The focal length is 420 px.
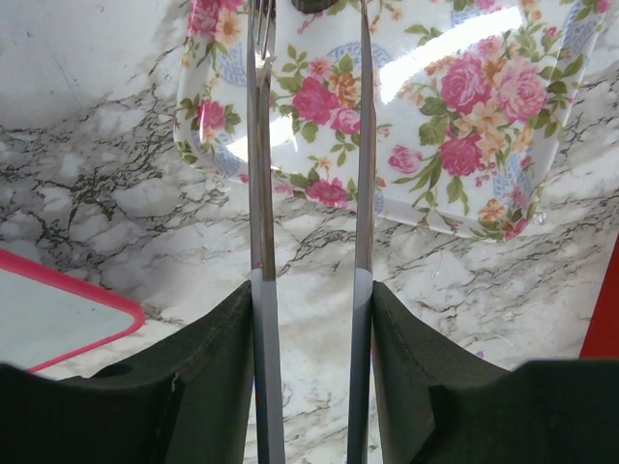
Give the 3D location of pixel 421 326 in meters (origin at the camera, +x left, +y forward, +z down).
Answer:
(-0.027, 0.099, 0.023)

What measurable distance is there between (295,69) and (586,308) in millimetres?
243

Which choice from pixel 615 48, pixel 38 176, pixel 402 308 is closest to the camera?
pixel 402 308

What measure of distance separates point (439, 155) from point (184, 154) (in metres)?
0.147

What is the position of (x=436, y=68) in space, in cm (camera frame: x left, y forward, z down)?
(-7.3, 23.5, -9.3)

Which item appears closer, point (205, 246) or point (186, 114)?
point (186, 114)

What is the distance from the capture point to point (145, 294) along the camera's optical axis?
27.7 cm

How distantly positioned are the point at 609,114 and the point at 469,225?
0.352ft

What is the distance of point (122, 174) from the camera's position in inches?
10.23

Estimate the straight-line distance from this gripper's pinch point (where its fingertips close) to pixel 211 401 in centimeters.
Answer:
6.8

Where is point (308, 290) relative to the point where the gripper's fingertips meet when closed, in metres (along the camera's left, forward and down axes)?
(0.003, 0.123, 0.017)

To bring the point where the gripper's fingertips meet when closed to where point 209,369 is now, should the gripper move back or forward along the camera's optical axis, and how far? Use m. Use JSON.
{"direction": "back", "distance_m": 0.065}

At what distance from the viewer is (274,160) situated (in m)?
0.251

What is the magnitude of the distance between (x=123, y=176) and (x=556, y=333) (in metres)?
0.299

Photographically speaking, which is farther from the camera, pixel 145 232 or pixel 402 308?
pixel 145 232

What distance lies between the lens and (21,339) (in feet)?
0.738

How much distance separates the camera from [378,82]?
0.239 metres

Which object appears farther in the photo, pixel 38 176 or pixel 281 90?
pixel 38 176

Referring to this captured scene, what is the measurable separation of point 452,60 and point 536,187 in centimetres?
8.8

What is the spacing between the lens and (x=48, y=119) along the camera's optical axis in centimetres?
25.4

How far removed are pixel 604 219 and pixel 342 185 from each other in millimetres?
169

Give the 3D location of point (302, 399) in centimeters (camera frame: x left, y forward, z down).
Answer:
(0.5, 29.1, 11.7)

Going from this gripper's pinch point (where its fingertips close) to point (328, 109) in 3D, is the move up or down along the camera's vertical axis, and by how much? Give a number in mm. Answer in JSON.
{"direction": "up", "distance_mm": 91}

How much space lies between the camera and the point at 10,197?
0.873 feet

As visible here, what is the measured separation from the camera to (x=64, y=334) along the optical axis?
0.232 metres

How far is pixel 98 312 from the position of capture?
220mm

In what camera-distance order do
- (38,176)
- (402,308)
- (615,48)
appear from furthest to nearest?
(38,176)
(615,48)
(402,308)
